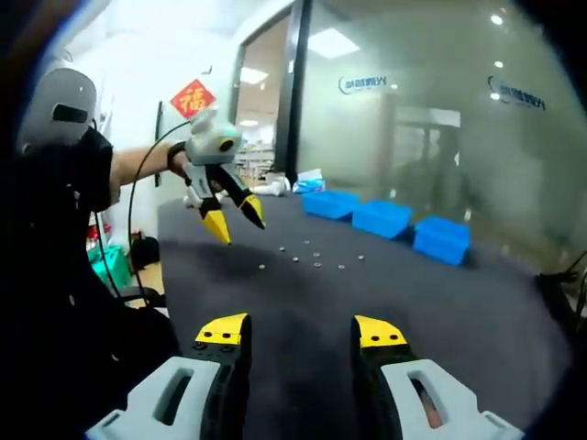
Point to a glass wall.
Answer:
(440,111)

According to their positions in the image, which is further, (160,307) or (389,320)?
(160,307)

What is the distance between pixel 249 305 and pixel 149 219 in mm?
1825

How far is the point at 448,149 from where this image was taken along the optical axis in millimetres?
459

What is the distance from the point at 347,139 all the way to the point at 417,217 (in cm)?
43.1

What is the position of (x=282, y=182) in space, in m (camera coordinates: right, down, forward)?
(-0.090, -0.189, 0.833)

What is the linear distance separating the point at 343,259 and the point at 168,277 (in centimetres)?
26.7

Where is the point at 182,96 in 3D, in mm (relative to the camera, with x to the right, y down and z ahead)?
(-1069, -1157, 1199)

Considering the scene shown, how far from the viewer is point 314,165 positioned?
0.934m

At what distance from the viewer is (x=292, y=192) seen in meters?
0.890

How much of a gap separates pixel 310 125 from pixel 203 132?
800 mm

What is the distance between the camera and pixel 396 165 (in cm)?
62.0

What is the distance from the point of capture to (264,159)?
1.393 metres

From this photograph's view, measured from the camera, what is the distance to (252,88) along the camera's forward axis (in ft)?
4.349

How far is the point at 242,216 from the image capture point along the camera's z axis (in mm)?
491

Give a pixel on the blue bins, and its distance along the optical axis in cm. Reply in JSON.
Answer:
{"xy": [383, 218], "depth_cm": 40.6}

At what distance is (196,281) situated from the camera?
8.49 inches

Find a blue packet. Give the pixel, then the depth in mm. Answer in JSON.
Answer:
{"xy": [307, 186], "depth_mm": 836}

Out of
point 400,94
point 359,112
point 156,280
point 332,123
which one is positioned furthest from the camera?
point 156,280

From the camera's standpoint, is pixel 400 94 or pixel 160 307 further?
pixel 400 94
